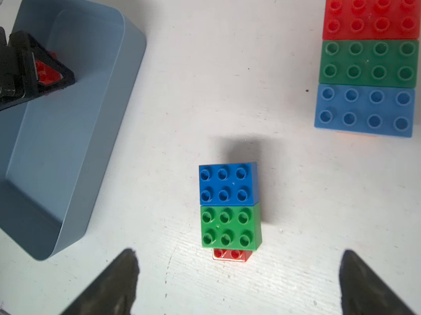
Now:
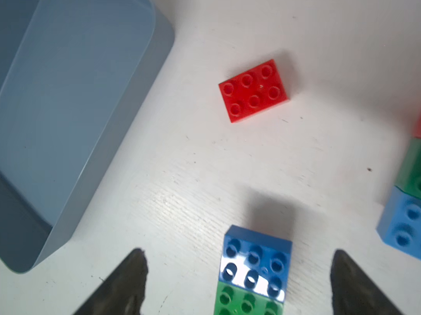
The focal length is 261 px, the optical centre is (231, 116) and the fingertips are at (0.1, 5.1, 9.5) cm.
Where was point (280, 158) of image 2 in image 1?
[240, 105]
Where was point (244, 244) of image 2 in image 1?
[214, 168]
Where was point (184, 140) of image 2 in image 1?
[165, 116]
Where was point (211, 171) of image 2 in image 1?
[189, 133]
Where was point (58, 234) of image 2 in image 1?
[70, 227]
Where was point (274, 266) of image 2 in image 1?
[239, 175]
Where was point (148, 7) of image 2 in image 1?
[122, 24]
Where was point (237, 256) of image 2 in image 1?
[210, 178]
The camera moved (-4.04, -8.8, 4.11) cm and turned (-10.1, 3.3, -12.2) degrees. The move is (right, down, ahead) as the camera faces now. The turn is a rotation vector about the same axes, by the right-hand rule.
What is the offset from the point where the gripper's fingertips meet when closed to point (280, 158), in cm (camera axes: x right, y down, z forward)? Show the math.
Same point in image 1: (240, 105)
Lens distortion: small
With the camera's turn undone = (240, 105) rotated by (10.1, -3.3, 12.2) degrees = (232, 59)
Parallax in y = 59 − 158 = -99 px
Pixels from centre = 59 − 116 = -57 px
Depth = (focal length × move down − pixels from centre × move ahead) ÷ parallax = (261 × (-8.8) − (-57) × 4.11) ÷ (-99) = (-2296.8 − (-234.27)) ÷ (-99) = -2062.53 ÷ (-99) = 20.8 cm
Right of the camera ≈ 4.0 cm
Down from the camera ≈ 3.2 cm
From the fingertips = (right, down, depth) − fingertips = (4.0, 3.2, 20.8) − (0.1, 5.1, 9.5) = (3.9, -1.9, 11.3) cm
Between the fingers? no
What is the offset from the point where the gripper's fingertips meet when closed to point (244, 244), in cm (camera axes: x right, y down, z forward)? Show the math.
Same point in image 1: (214, 168)
Lens distortion: small
With the camera's turn undone = (214, 168) rotated by (10.1, -3.3, 12.2) degrees = (194, 116)
Parallax in y = 116 − 244 = -128 px
Pixels from centre = 116 − 116 = 0 px
Depth = (focal length × move down − pixels from centre × move ahead) ÷ parallax = (261 × (-8.8) − 0 × 4.11) ÷ (-128) = (-2296.8 − 0) ÷ (-128) = -2296.8 ÷ (-128) = 17.9 cm
Right of the camera ≈ 0.9 cm
Down from the camera ≈ 8.3 cm
From the fingertips = (right, down, depth) − fingertips = (0.9, 8.3, 17.9) − (0.1, 5.1, 9.5) = (0.8, 3.2, 8.4) cm
Between the fingers? no
